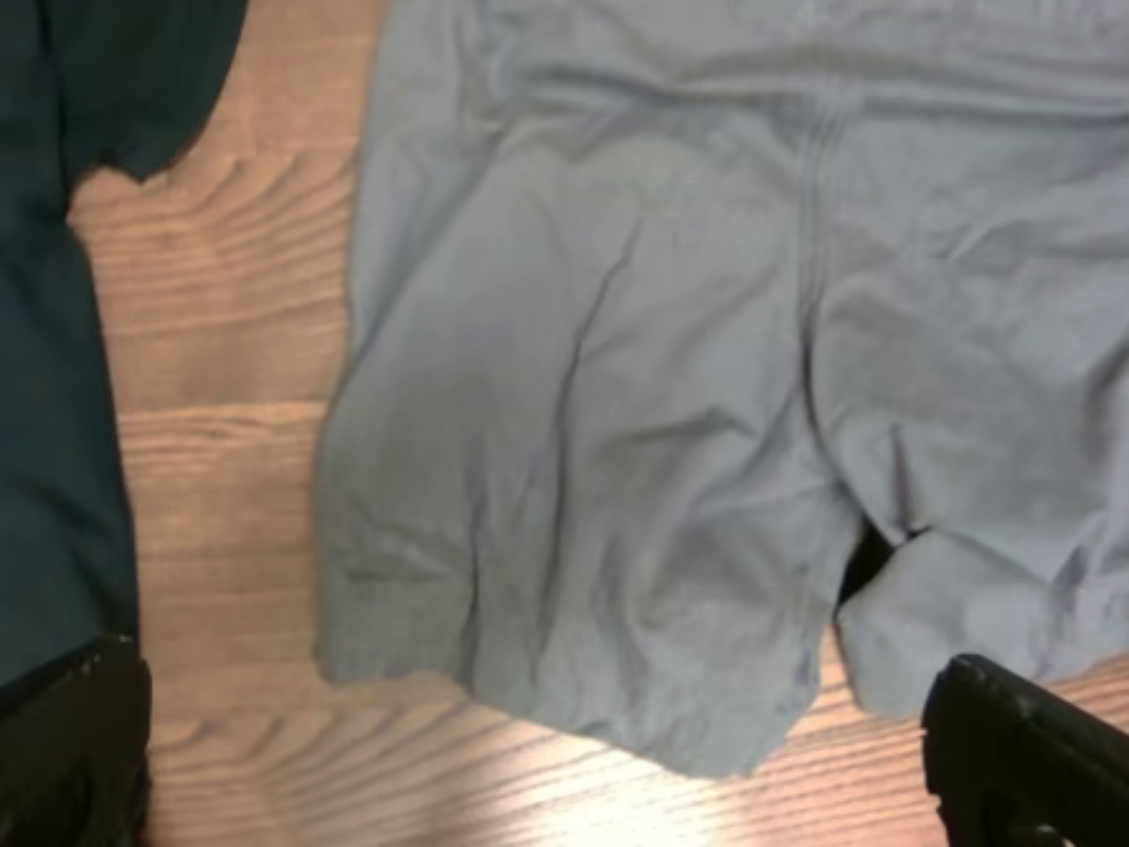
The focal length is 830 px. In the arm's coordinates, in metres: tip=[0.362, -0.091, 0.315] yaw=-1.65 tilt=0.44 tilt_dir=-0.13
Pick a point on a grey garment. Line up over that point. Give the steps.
Grey garment: at (853, 224)
Going straight down, the gripper lands at: (527, 449)
Offset right in the picture ≈ 0.163 m
Offset up in the picture ≈ 0.115 m
Picture right, in the arm's axes = (cos(yaw), sin(yaw)) = (cos(-1.65), sin(-1.65)) = (-0.079, -0.997)
Picture up, in the arm's axes = (-sin(yaw), cos(yaw)) = (0.997, -0.079)
Move = offset right · picture right + offset up · picture up = 0.163 · (-0.079, -0.997) + 0.115 · (0.997, -0.079) = (0.102, -0.172) m
New position = tip + move = (0.362, -0.091) + (0.102, -0.172) = (0.464, -0.263) m
Length of the move = √(0.102² + (-0.172)²) = 0.200 m
Lined up already (within 0.02 m)? 0.200 ≥ 0.02, so no
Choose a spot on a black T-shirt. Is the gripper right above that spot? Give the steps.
Black T-shirt: at (8, 59)
Going straight down, the gripper lands at: (527, 449)
Offset right in the picture ≈ -0.249 m
Offset up in the picture ≈ 0.186 m
Picture right, in the arm's axes = (cos(yaw), sin(yaw)) = (cos(-1.65), sin(-1.65)) = (-0.079, -0.997)
Picture up, in the arm's axes = (-sin(yaw), cos(yaw)) = (0.997, -0.079)
Move = offset right · picture right + offset up · picture up = -0.249 · (-0.079, -0.997) + 0.186 · (0.997, -0.079) = (0.205, 0.234) m
New position = tip + move = (0.362, -0.091) + (0.205, 0.234) = (0.567, 0.143) m
Length of the move = √(0.205² + 0.234²) = 0.311 m
Lined up (within 0.02 m)? 0.311 ≥ 0.02, so no
